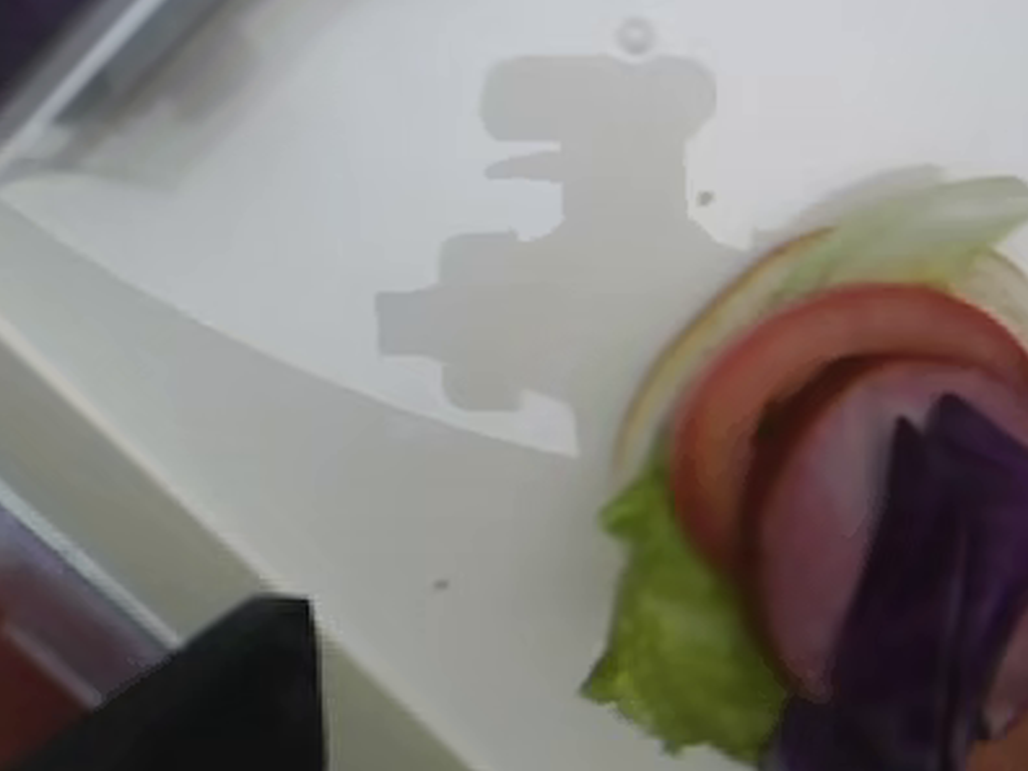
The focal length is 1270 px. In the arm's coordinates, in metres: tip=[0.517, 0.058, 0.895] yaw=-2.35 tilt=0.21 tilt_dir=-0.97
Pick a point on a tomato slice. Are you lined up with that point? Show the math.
Tomato slice: at (741, 411)
Spot straight below the gripper: (658, 479)
Gap right in the image ≈ 0.013 m
Gap up in the image ≈ 0.011 m
Image right, in the arm's axes = (cos(yaw), sin(yaw)) = (cos(-2.35), sin(-2.35)) = (-0.703, -0.711)
Image up, in the arm's axes = (-sin(yaw), cos(yaw)) = (0.711, -0.703)
Move = gap right * image right + gap up * image up = 0.013 * (-0.703, -0.711) + 0.011 * (0.711, -0.703) = (-0.001, -0.017) m
New position = tip + move = (0.517, 0.058) + (-0.001, -0.017) = (0.516, 0.041) m
Length of the move = sqrt((-0.001)^2 + (-0.017)^2) = 0.017 m
Lined up (within 0.02 m)? 0.017 < 0.02, so yes
